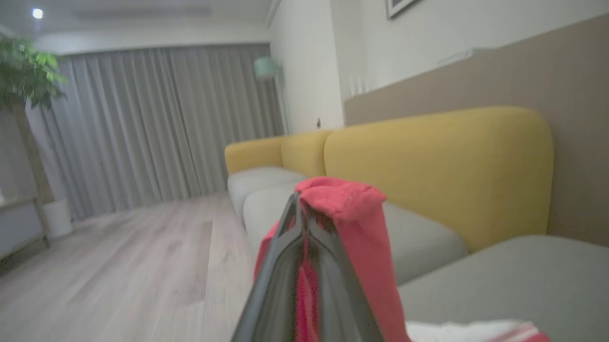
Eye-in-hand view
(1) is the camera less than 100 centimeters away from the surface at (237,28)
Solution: no
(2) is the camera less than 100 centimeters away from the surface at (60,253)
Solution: no
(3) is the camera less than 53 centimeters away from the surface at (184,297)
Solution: no
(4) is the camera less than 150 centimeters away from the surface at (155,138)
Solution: no
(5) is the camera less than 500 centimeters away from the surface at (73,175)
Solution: yes
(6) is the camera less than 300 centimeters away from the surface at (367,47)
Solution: yes
